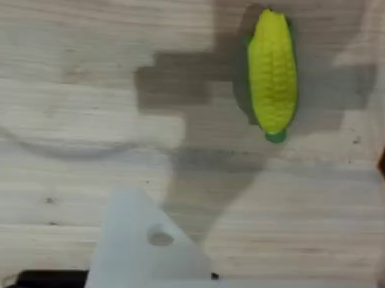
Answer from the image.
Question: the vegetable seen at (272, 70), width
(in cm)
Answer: 3.2

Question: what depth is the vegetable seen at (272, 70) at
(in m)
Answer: 0.238

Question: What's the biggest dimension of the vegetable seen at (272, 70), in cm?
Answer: 9.1

